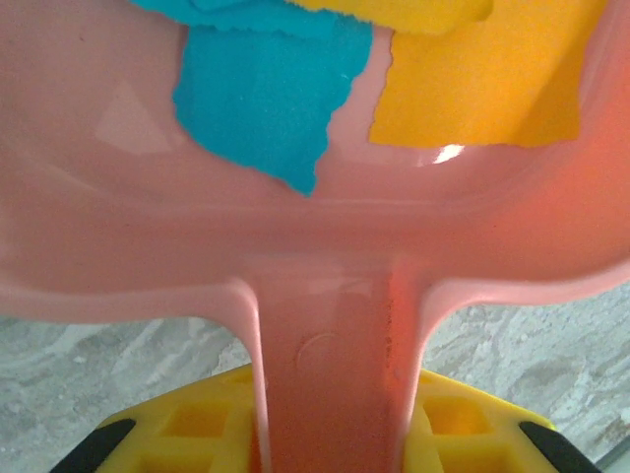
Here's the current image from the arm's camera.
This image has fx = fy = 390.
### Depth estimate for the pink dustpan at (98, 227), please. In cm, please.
7.2

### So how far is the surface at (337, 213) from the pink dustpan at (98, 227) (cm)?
4.7

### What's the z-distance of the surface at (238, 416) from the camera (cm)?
6.5

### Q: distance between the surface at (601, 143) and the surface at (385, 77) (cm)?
4.6

